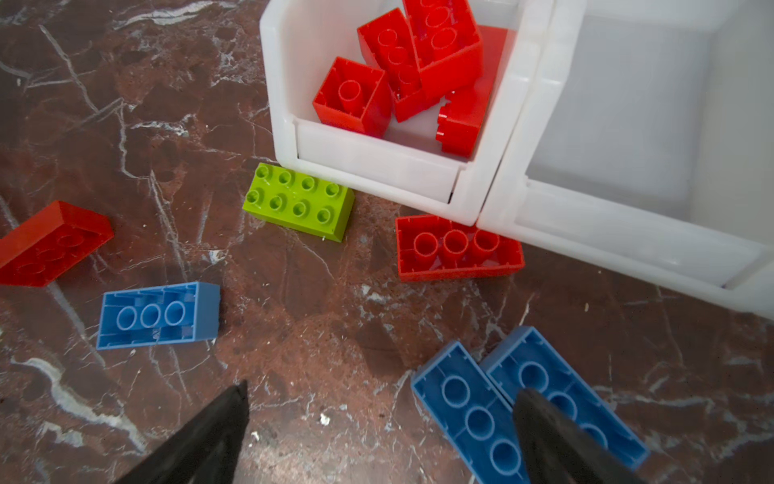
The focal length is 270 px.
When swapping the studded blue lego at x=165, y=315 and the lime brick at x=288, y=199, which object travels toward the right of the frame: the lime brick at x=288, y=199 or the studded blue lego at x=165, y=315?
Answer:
The studded blue lego
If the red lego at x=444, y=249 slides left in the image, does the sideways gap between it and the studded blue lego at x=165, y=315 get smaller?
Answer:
Yes
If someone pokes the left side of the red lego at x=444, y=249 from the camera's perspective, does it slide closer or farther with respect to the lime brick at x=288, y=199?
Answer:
Farther
